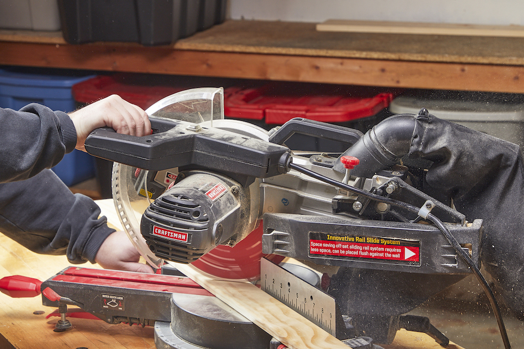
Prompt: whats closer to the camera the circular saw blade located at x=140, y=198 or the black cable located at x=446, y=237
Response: The black cable

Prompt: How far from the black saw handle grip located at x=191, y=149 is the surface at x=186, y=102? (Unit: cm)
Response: ~11.8cm

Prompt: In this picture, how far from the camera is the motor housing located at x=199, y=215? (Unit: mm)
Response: ~1266mm

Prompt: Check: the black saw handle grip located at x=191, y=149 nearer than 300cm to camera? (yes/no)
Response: Yes

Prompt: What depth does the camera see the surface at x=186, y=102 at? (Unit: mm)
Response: ~1434mm

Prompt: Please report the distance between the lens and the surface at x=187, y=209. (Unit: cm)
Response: ~127.0cm

